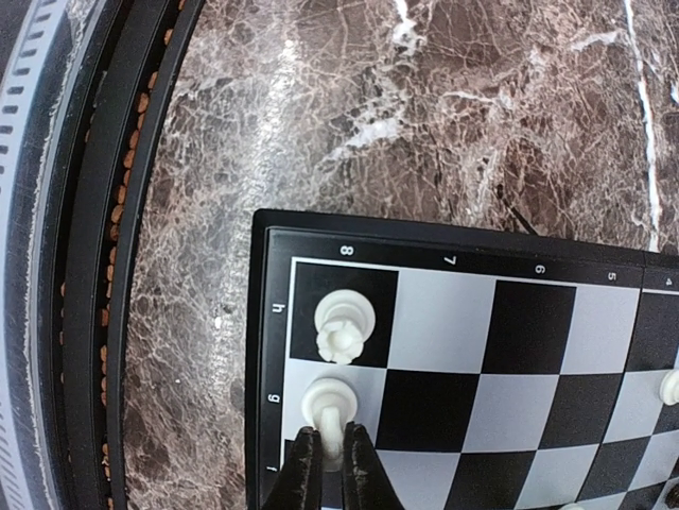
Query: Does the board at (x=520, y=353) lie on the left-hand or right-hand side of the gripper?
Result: Right
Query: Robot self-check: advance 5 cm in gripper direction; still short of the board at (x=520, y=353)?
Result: No
